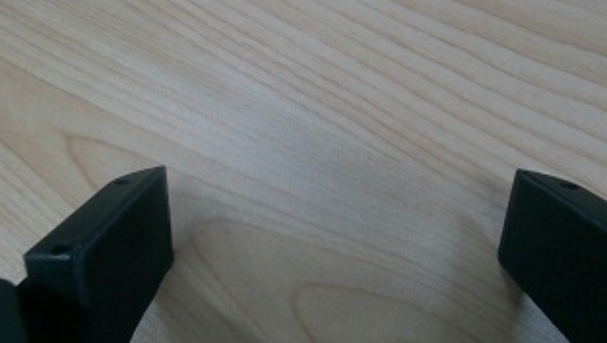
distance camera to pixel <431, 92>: 128 mm.
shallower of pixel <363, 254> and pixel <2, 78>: Pixel <363, 254>.
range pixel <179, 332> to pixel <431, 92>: 96 mm.
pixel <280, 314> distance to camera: 98 mm.
